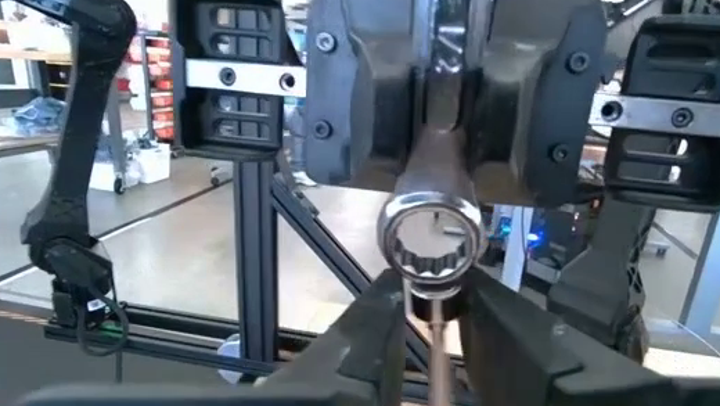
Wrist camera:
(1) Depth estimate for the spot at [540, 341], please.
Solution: Roughly 2.6 inches.
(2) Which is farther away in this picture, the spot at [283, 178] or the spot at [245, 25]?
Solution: The spot at [283, 178].
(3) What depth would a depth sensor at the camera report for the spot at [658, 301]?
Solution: Estimated at 82.7 inches.
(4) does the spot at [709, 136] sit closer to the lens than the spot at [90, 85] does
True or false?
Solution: True
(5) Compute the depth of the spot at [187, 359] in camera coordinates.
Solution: The spot at [187, 359] sits about 20.5 inches away.
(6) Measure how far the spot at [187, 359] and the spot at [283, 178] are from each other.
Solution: Roughly 9.9 inches.
